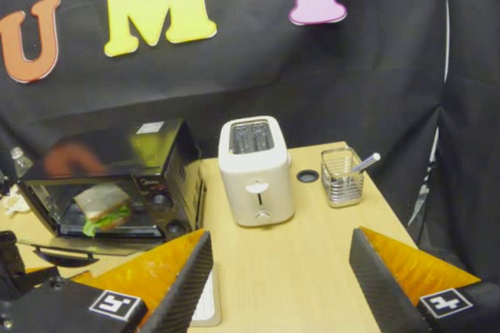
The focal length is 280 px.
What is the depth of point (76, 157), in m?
0.441
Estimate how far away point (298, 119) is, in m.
0.849
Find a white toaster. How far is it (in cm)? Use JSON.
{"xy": [253, 144], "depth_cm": 49.5}
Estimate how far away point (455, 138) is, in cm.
80.4
